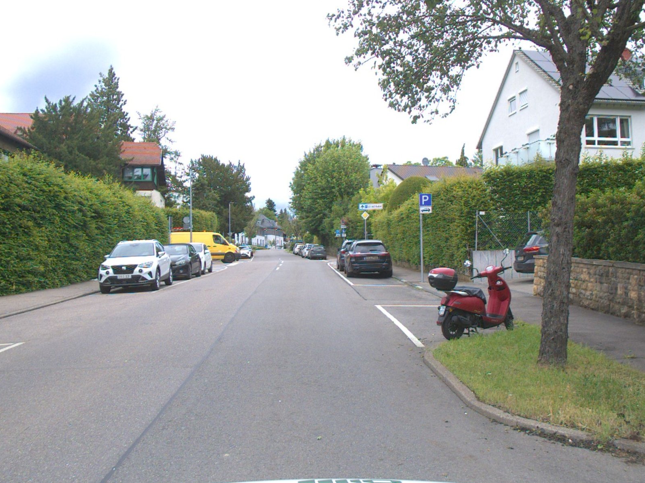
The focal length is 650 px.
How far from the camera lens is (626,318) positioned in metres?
11.3

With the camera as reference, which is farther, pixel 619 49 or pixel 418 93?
pixel 418 93

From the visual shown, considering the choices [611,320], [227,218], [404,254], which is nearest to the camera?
[611,320]

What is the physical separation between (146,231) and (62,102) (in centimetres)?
2584

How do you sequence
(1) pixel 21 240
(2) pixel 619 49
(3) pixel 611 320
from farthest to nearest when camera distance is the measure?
(1) pixel 21 240
(3) pixel 611 320
(2) pixel 619 49

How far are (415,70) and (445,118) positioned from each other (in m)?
1.24

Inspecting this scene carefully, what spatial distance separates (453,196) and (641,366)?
15.9 m

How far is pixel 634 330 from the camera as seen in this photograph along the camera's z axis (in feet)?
33.3

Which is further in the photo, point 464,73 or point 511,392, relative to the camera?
point 464,73

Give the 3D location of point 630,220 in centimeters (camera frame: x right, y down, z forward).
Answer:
(540, -35, 1152)

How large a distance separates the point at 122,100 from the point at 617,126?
196ft

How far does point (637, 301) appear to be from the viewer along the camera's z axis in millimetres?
11160

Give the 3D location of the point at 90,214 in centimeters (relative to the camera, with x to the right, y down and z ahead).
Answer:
(-887, -99, 2496)

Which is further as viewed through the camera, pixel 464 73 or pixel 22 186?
pixel 22 186

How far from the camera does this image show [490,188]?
22.8 metres

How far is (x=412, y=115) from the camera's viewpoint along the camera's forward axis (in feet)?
30.6

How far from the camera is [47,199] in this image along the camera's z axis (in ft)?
70.4

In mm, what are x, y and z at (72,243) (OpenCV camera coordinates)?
(-8905, 61, 23163)

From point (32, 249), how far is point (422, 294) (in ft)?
38.7

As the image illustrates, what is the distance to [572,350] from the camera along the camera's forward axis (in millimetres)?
8402

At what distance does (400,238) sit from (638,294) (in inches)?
952

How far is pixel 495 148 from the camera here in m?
44.6

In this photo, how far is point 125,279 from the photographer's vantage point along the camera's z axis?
63.6 ft
